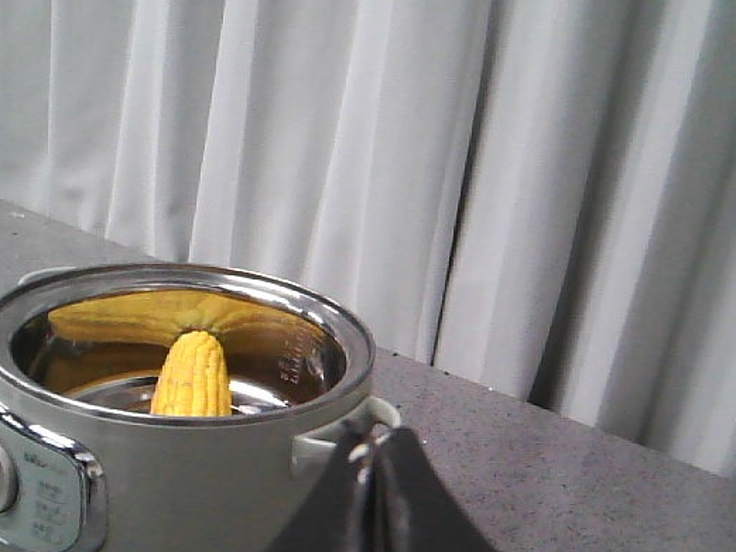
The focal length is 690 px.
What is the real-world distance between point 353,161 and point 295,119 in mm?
105

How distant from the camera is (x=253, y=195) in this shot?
877 millimetres

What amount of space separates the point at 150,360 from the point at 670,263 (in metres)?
0.481

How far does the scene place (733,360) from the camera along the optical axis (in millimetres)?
642

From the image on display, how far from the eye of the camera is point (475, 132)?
728 mm

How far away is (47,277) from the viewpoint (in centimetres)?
47.0

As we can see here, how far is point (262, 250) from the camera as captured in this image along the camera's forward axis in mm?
898

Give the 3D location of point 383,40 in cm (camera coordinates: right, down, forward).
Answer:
(1.6, -24.6, 72.7)

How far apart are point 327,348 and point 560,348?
339 millimetres

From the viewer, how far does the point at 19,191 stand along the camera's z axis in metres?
1.088

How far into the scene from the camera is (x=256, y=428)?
0.349 metres

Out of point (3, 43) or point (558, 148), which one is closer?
point (558, 148)

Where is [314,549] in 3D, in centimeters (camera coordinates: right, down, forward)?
(-0.6, 2.9, 7.3)

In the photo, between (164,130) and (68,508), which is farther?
(164,130)

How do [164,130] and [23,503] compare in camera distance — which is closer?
[23,503]

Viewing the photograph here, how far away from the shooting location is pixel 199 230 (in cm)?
93.3

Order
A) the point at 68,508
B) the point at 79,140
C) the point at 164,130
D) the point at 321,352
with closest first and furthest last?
the point at 68,508 → the point at 321,352 → the point at 164,130 → the point at 79,140

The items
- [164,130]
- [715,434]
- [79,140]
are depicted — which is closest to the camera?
[715,434]

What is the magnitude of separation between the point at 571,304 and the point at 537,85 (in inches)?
9.01

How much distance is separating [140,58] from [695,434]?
0.799 metres

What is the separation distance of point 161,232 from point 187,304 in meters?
0.448

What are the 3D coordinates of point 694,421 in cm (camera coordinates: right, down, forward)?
(32.3, 14.4, 67.9)

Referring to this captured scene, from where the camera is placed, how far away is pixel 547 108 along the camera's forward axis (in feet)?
2.158
